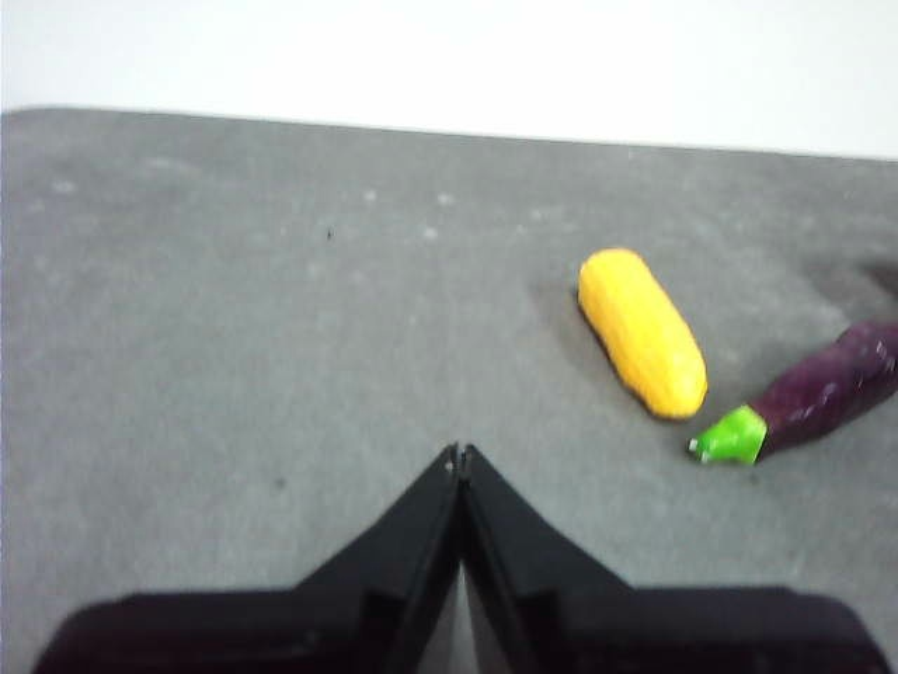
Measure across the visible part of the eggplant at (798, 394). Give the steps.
Physical span ≈ 3.6 cm
Endpoints: (784, 374), (826, 433)
Apparent span = sqrt((826 - 784)^2 + (433 - 374)^2) = 72 px
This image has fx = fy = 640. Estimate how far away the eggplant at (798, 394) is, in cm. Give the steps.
Depth = focal length * physical span / apparent span = 640 * 3.6 / 72 = 32.0 cm
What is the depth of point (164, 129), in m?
0.647
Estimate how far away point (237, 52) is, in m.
0.669
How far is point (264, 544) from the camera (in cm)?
25.0
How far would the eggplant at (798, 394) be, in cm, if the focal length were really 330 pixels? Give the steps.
Depth = focal length * physical span / apparent span = 330 * 3.6 / 72 = 16.5 cm
